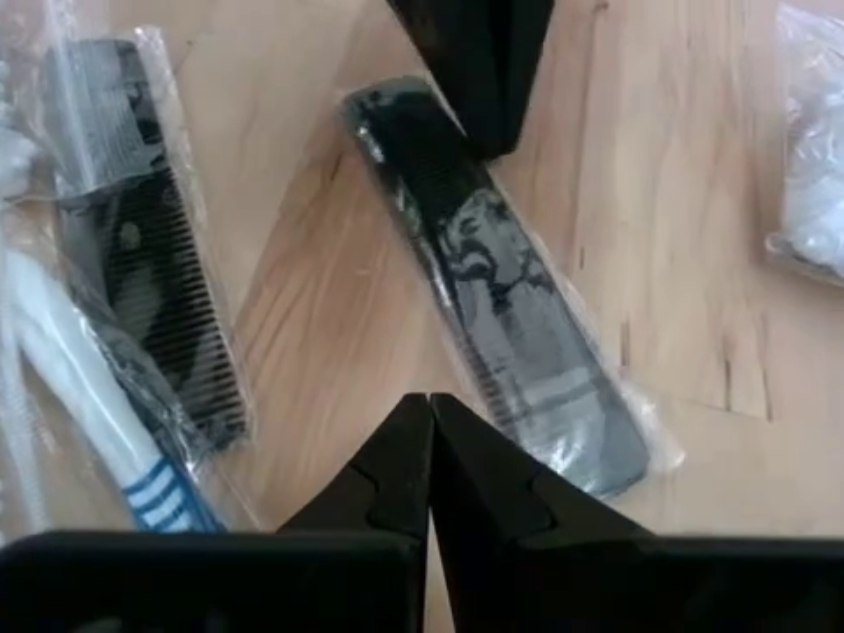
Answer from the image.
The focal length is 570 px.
Could you estimate how far the thin black comb near (556, 403) is from the camera in cm? Digits only.
13.2
gripper to the thin black comb near (556, 403): go left or go right?
right
